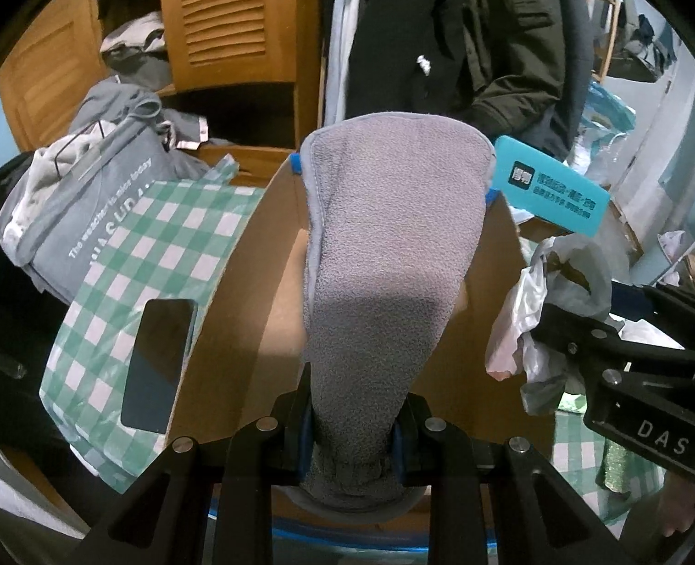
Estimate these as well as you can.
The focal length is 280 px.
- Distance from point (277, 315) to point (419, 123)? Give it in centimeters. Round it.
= 23
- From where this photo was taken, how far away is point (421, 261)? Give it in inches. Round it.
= 4
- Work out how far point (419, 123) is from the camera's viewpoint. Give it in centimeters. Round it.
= 12
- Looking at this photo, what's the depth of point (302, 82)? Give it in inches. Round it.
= 22
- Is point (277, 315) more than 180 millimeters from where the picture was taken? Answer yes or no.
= Yes.
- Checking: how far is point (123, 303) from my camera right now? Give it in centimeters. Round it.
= 28
